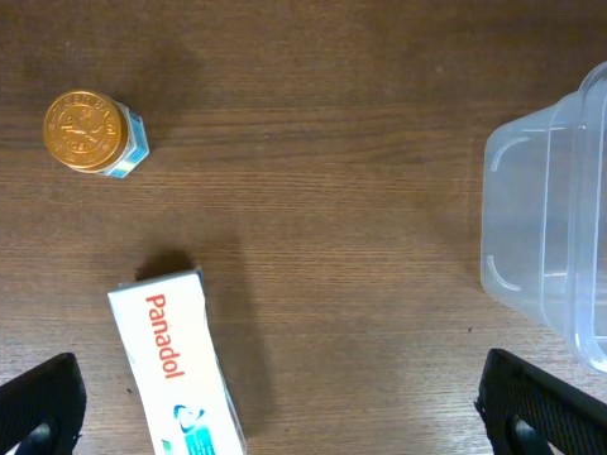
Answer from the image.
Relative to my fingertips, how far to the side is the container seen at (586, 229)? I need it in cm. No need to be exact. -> right: 12
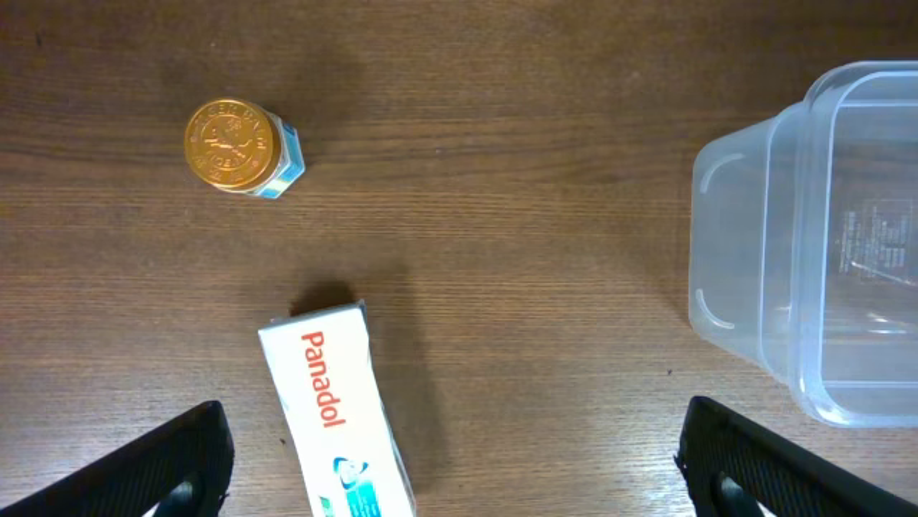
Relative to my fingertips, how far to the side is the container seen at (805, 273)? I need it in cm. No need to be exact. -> right: 12
